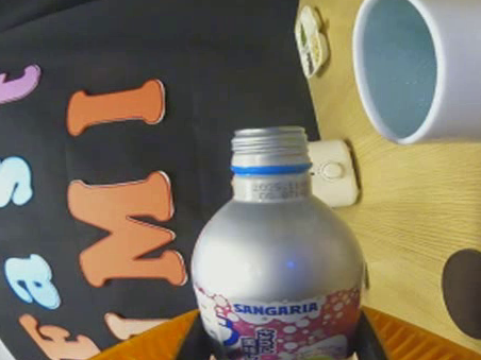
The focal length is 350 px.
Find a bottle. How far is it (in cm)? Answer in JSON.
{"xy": [278, 263], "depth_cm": 9.6}
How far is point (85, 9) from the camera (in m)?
0.708
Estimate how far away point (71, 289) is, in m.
0.836
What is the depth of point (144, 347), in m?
0.098
